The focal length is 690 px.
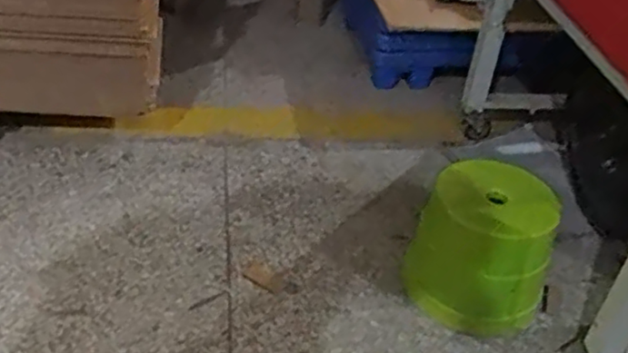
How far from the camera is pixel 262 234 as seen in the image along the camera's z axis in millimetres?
1683

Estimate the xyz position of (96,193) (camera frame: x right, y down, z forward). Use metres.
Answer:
(-0.557, 0.044, 1.753)

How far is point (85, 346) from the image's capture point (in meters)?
1.34

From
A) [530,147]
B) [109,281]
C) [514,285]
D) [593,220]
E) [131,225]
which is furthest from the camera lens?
[530,147]

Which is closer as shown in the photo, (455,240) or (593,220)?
(455,240)

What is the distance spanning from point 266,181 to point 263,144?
168 millimetres

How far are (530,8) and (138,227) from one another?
4.436 ft

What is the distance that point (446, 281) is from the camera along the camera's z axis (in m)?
1.51

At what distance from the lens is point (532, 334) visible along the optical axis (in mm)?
1538

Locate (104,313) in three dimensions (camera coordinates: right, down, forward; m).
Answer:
(-0.433, 0.283, 1.405)

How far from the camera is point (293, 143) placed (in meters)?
2.06

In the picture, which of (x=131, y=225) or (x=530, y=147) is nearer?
(x=131, y=225)

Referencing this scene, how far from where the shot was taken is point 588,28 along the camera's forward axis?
1.40 meters

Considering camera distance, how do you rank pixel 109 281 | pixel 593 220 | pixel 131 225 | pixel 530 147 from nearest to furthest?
pixel 109 281
pixel 131 225
pixel 593 220
pixel 530 147

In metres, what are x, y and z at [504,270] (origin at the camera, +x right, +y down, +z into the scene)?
(0.374, 0.185, 1.354)

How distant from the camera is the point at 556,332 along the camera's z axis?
4.835 feet

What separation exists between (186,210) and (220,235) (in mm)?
125

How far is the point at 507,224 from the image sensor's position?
1368 millimetres

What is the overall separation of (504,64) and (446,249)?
3.632ft

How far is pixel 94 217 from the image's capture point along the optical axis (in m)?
1.67

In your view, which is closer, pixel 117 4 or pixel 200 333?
pixel 200 333

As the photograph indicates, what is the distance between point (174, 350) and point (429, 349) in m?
0.52

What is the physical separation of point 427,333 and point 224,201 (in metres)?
0.63
